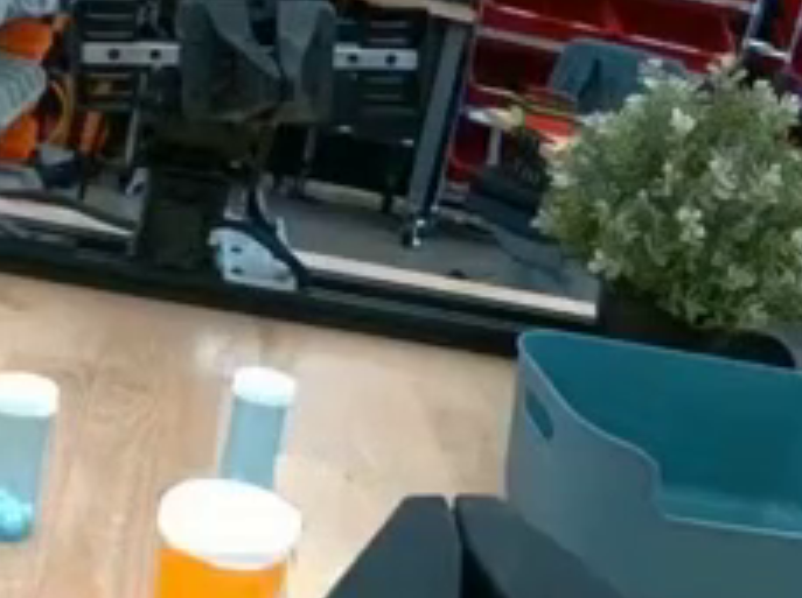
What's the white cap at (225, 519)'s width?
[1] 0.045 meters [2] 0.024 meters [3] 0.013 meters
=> [1]
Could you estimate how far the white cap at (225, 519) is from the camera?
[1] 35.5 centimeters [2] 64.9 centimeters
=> [1]
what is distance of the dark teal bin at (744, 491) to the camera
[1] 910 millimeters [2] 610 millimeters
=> [2]
